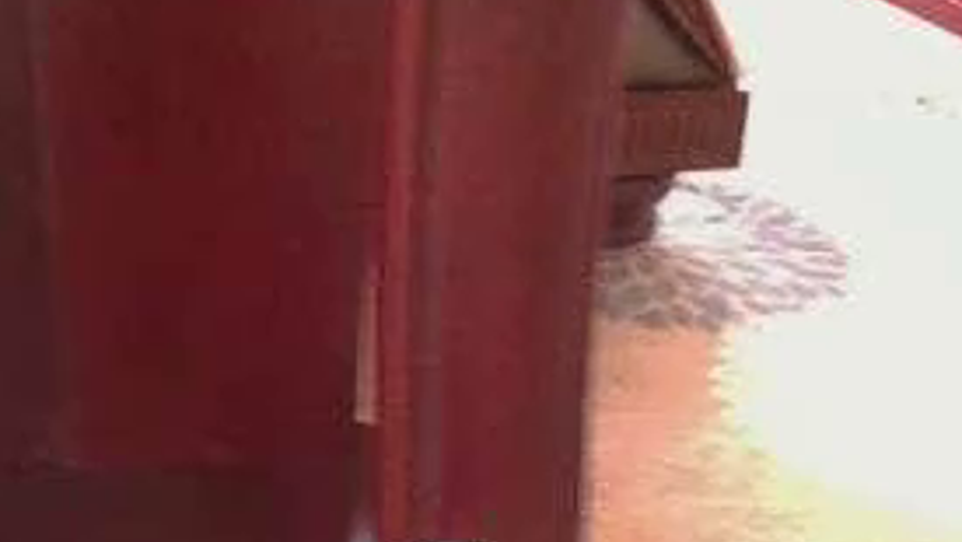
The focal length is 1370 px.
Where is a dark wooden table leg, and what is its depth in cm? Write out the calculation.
Pixel: (491, 29)
Edges: (392, 60), (618, 87)
Span in the image = sqrt((618 - 392)^2 + (87 - 60)^2) = 228 px
True span ≈ 7.0 cm
Distance from the camera = focal length * true span / span in the image = 1370 * 7.0 / 228 = 42.1 cm
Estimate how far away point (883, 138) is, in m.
1.584
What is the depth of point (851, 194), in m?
1.432
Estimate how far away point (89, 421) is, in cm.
83.5
